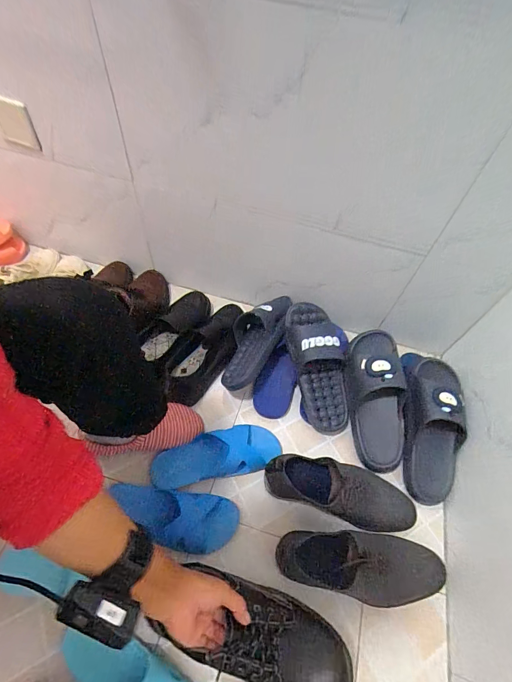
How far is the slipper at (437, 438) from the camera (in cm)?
65.9
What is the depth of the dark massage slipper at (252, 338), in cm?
78.3
